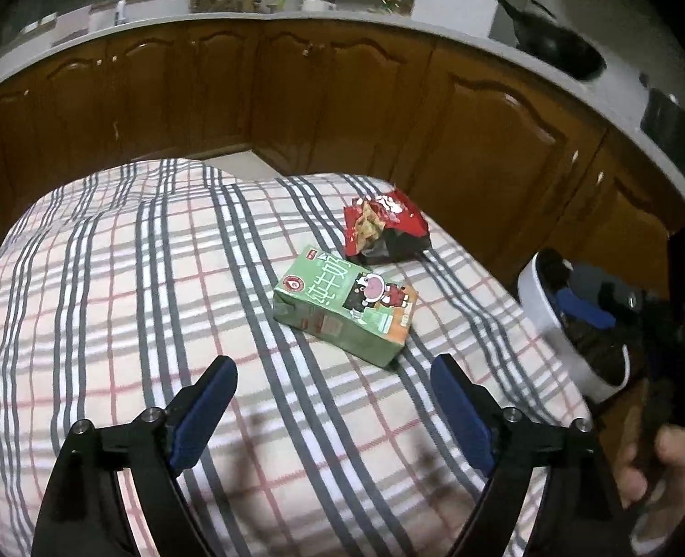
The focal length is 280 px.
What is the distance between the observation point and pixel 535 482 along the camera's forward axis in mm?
130

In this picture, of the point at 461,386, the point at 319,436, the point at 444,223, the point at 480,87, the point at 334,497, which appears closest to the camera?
the point at 461,386

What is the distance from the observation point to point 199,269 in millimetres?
200

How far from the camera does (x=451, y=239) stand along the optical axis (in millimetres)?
288

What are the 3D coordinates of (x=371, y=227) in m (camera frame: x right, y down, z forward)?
(0.023, -0.041, 0.224)

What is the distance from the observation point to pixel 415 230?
23.9 centimetres

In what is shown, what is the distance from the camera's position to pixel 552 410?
17.0 cm

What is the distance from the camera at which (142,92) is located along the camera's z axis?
0.765 m

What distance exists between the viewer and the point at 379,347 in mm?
167

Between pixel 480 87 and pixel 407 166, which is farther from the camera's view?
pixel 407 166

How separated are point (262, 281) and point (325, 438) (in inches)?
4.79

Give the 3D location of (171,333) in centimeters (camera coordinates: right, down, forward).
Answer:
(-11.3, 3.7, 16.0)

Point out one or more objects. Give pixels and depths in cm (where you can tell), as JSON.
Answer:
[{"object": "red snack bag", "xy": [384, 225], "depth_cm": 22.1}, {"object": "plaid tablecloth", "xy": [116, 274], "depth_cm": 17.4}, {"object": "white trash bin", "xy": [568, 333], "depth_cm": 19.3}, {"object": "frying pan", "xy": [559, 45]}, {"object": "green milk carton", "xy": [345, 310], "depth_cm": 16.9}]

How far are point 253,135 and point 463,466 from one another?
1.537m

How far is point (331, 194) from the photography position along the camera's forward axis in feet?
0.977

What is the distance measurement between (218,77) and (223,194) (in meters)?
1.172

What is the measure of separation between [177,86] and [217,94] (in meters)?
0.216

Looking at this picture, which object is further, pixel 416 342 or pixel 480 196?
pixel 480 196
